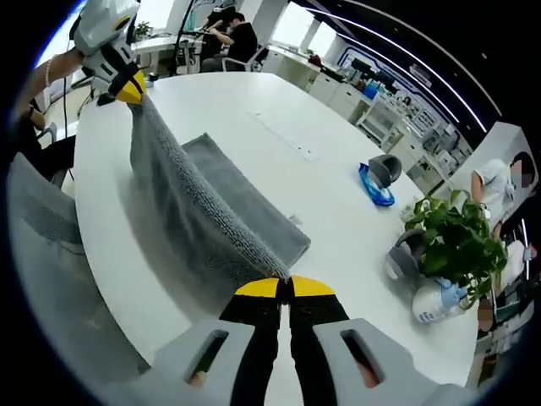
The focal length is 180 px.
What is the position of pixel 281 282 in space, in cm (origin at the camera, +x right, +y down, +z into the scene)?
(0.1, 5.5, 10.9)

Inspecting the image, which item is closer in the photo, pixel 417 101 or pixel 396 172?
pixel 396 172

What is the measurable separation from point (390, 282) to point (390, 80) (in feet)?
19.571

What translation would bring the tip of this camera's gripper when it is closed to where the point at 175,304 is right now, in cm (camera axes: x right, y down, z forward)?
(-15.6, 9.2, 5.8)

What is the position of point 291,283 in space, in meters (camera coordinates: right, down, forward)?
(0.007, 0.053, 0.102)

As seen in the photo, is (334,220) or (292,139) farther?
(292,139)

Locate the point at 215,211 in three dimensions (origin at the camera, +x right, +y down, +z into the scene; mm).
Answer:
(-47, 10, 125)

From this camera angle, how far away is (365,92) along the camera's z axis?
261.1 cm

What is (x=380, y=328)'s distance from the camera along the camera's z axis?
0.854ft

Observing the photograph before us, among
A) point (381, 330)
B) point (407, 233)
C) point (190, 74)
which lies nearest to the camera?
point (381, 330)

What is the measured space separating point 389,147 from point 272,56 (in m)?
2.539

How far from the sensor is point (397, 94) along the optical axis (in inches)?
165.73

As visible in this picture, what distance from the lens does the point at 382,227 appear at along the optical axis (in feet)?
1.495

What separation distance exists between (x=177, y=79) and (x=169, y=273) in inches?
31.15

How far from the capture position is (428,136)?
218.5cm

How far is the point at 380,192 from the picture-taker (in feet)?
1.637

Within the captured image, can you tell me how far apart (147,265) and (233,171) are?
0.826 ft

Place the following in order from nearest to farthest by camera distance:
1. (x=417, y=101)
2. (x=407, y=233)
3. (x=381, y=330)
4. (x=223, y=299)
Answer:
1. (x=223, y=299)
2. (x=381, y=330)
3. (x=407, y=233)
4. (x=417, y=101)

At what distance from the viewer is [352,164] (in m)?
0.599

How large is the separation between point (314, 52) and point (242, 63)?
4777 millimetres

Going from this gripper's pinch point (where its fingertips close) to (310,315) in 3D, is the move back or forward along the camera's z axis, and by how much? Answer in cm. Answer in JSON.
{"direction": "back", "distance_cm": 6.1}

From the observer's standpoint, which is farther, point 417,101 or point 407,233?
point 417,101

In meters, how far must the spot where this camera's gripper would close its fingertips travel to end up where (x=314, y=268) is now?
0.198

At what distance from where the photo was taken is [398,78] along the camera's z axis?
3916 mm

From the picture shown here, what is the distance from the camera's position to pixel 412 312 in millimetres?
305

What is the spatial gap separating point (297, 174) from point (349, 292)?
0.299 metres

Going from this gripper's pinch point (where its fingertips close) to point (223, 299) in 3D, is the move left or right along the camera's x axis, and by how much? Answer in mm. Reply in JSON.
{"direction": "left", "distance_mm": 91}
